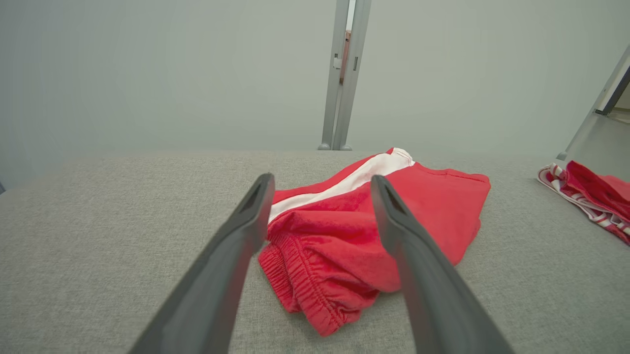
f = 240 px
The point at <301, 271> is 45 mm above the table.
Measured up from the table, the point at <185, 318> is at 136 mm.
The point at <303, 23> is 194 mm above the table.
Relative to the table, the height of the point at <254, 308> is 0 mm.
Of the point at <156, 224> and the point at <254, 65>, the point at <254, 65> is higher.
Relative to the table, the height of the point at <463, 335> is 139 mm.
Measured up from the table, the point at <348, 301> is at 38 mm.
